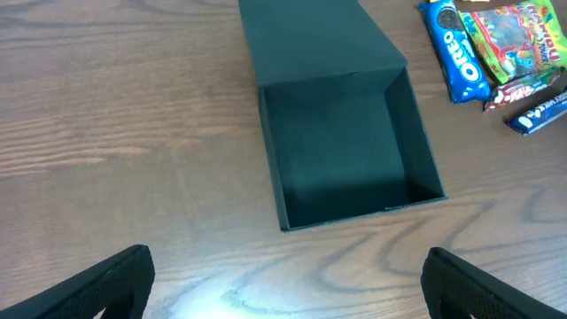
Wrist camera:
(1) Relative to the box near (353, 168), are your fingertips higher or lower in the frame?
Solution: Lower
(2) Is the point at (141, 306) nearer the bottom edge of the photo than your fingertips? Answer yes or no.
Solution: Yes
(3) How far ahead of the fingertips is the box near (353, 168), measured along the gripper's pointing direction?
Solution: ~0.306 metres
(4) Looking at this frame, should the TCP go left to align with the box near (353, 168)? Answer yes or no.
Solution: No
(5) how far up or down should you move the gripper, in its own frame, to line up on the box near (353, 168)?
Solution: Down by 0.127 metres
